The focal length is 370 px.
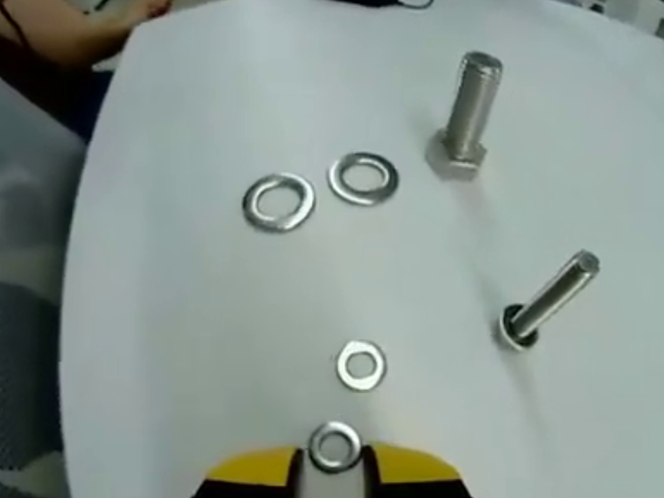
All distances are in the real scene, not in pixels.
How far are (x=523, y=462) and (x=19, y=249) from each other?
27.9 centimetres

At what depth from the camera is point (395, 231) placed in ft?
0.553

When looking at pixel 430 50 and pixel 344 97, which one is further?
pixel 430 50

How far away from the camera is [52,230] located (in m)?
0.190

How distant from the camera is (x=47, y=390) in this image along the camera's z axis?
147mm

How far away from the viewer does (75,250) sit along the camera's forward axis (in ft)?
0.555

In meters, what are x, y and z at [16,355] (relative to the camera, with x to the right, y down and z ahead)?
(-0.168, 0.052, 0.134)

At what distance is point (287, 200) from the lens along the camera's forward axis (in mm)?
181

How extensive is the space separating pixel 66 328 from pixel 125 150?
127mm

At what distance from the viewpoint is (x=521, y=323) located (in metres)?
0.124

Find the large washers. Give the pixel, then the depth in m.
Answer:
(254, 202), 0.179 m

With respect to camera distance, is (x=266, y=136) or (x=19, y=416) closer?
(x=19, y=416)

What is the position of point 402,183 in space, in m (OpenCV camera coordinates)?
(0.037, -0.034, 0.186)

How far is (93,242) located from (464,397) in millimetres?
198

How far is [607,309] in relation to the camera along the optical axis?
144 mm

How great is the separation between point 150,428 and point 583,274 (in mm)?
163

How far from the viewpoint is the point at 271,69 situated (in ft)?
0.839
